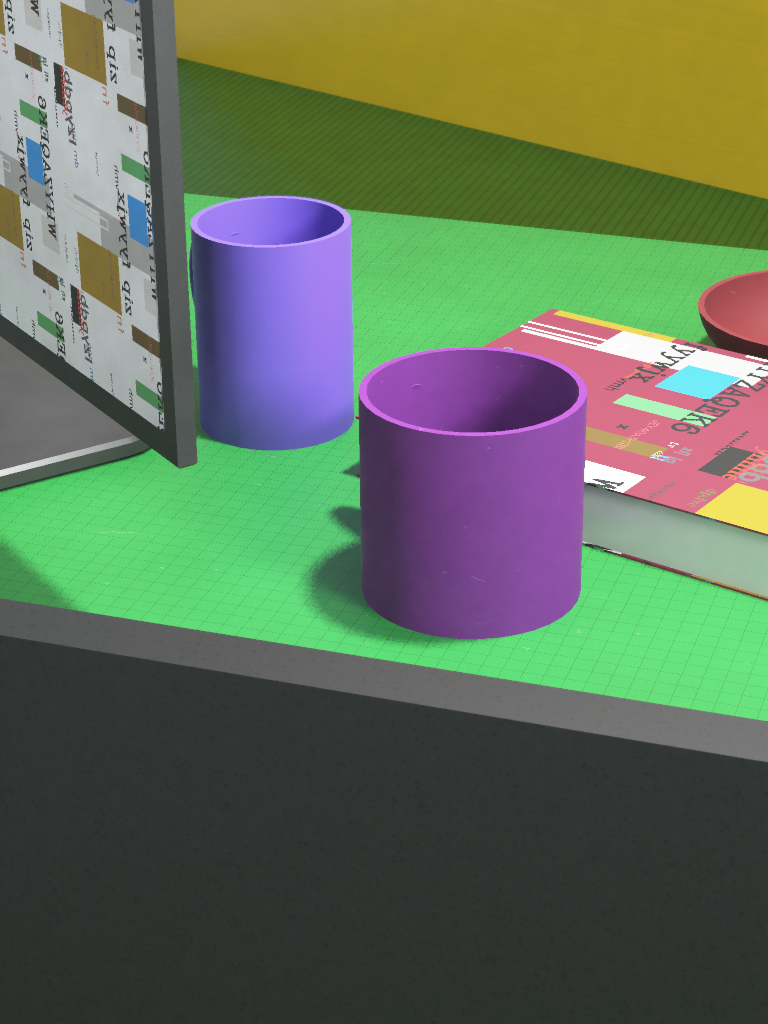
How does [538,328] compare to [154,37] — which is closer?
[154,37]

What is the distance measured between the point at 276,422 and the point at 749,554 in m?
0.239

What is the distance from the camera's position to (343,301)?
100.3 centimetres

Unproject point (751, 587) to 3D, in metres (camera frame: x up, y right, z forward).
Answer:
(-0.030, 0.146, 0.883)

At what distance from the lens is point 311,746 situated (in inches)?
24.32

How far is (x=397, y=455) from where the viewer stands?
83.2 centimetres

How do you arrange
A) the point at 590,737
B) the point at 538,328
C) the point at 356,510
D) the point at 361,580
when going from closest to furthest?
the point at 590,737
the point at 361,580
the point at 356,510
the point at 538,328

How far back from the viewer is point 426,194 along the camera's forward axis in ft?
14.384

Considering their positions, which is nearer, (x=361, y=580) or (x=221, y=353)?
(x=361, y=580)

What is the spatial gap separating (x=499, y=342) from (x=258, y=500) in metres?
0.157

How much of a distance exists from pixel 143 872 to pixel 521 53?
4.131 m

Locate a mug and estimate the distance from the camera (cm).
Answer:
[273, 321], 98.5 cm

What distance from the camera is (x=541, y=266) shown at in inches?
48.44

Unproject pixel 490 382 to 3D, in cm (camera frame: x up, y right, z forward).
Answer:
(5.2, 4.3, 89.8)

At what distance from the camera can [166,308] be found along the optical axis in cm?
78.4

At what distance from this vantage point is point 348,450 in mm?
1012

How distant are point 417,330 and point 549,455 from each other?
32.6 cm

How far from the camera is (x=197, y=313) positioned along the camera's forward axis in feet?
3.312
